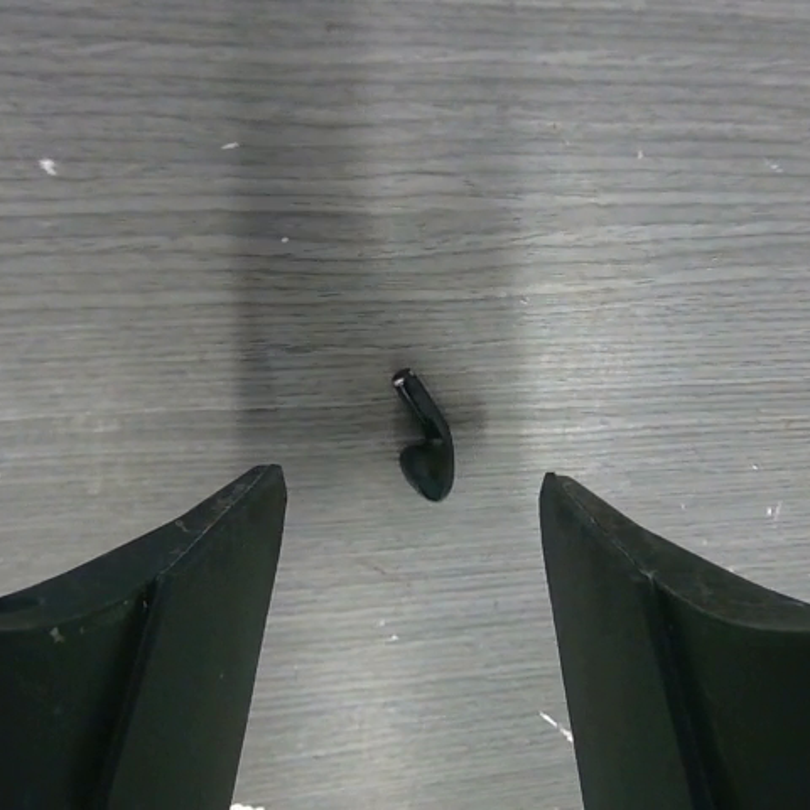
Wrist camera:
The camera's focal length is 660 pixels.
### Forward gap along the gripper's pointing direction between gripper tips and the black earbud in inches? Digits only.
0.5

### In which direction and by how much should the end effector translate sideways to align with the black earbud in inches?
0.2 to the right

